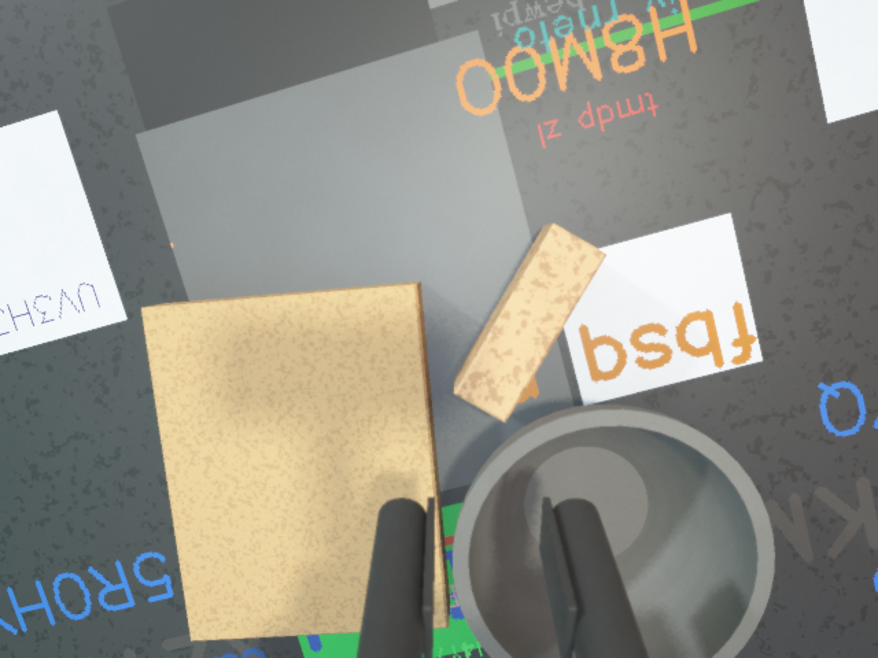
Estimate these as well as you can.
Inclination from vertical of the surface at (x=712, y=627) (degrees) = 10
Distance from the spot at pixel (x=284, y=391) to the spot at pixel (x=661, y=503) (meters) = 0.122
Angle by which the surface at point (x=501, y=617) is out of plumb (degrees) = 14
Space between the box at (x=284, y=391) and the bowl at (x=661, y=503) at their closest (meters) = 0.011
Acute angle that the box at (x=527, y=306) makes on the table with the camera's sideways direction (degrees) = 60
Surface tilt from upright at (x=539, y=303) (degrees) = 90
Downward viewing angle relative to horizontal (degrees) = 82
